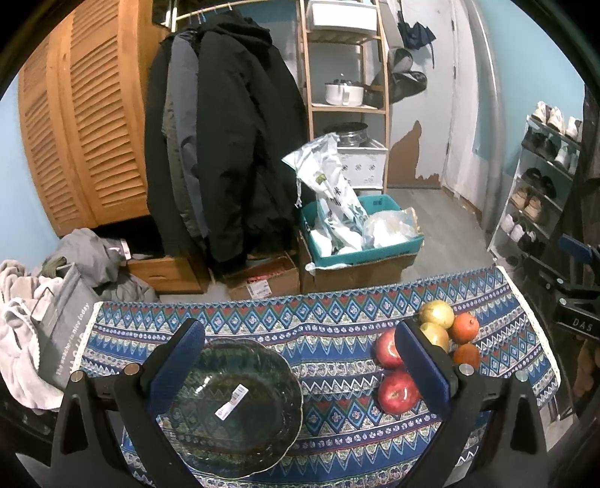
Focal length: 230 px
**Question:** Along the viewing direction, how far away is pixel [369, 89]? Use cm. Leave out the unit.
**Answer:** 72.4

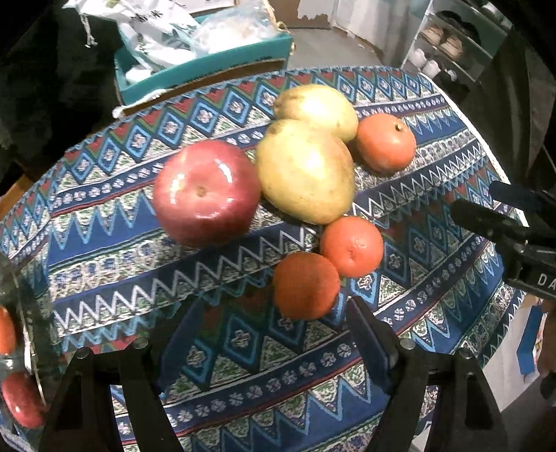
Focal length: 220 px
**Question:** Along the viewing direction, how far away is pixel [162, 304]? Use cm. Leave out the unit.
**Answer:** 14.1

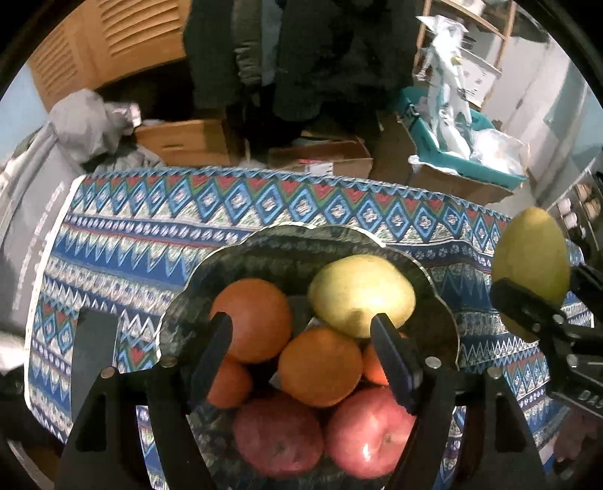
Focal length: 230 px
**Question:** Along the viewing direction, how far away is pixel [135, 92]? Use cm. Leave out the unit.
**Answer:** 47.7

